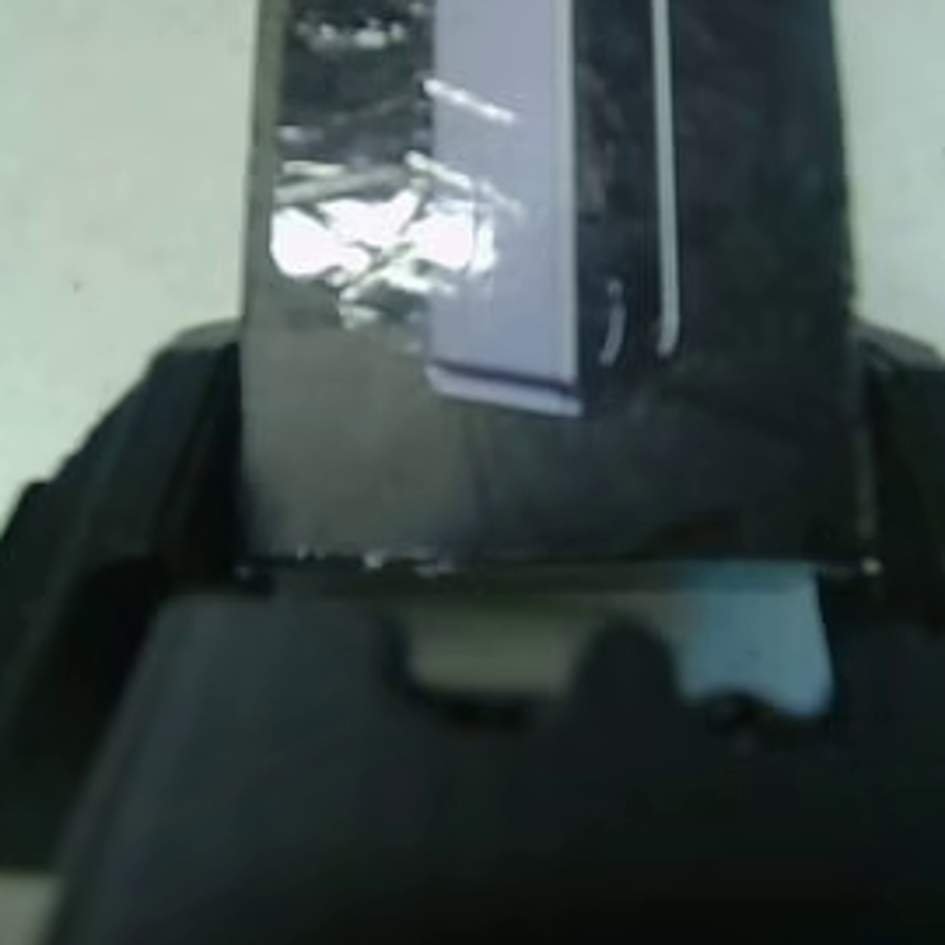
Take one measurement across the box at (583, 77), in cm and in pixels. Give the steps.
Real size: about 5.4 cm
Opposite edges: (260, 77), (834, 77)
Apparent size = 834 - 260 = 574 px
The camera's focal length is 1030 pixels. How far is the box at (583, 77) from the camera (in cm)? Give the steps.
Distance = focal length * real size / apparent size = 1030 * 5.4 / 574 = 9.7 cm
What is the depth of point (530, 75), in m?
0.096
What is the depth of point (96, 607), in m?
0.073
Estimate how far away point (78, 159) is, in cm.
12.6
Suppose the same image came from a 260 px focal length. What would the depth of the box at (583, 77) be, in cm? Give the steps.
Distance = focal length * real size / apparent size = 260 * 5.4 / 574 = 2.4 cm
